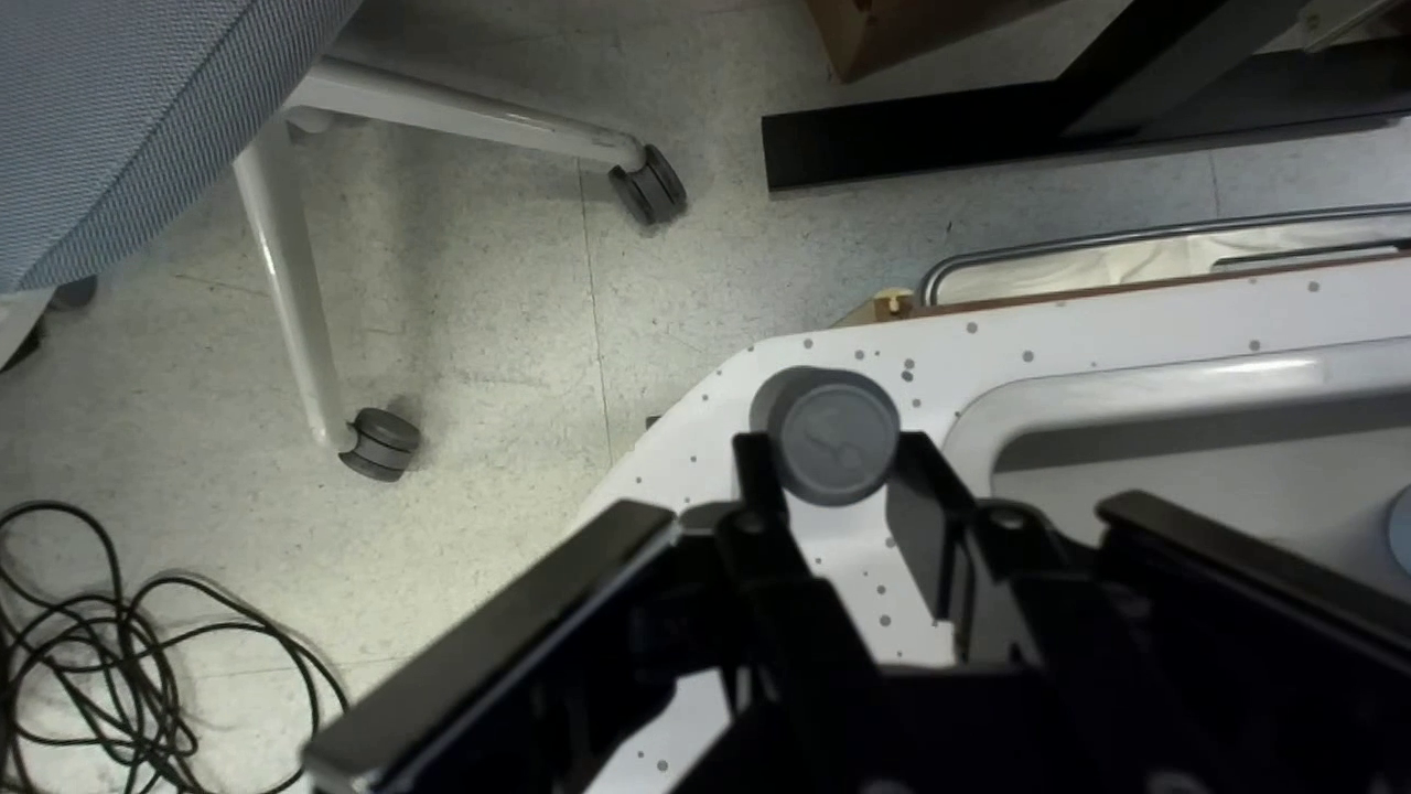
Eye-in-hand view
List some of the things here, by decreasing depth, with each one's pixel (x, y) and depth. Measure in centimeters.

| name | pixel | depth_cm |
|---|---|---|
| black cable | [108, 657] | 84.7 |
| black metal stand | [1166, 75] | 59.8 |
| gray office chair | [115, 117] | 35.4 |
| gray plastic sink | [1307, 453] | 29.0 |

